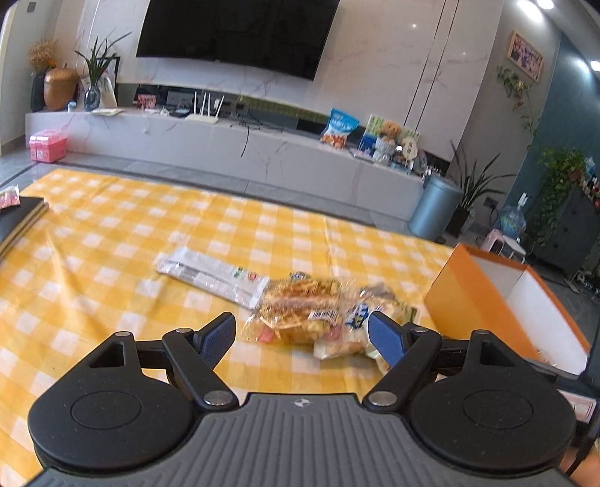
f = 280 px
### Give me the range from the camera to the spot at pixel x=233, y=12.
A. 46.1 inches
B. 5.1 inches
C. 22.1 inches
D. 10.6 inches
A

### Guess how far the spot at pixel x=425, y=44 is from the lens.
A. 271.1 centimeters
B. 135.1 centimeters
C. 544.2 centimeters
B

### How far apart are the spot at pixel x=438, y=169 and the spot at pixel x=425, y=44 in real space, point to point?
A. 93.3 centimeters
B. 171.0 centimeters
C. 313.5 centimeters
A

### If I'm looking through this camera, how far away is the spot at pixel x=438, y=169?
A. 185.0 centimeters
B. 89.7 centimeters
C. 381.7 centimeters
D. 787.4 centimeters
A

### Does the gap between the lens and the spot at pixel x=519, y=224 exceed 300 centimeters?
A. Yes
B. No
B

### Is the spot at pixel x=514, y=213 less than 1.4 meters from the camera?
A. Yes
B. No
B

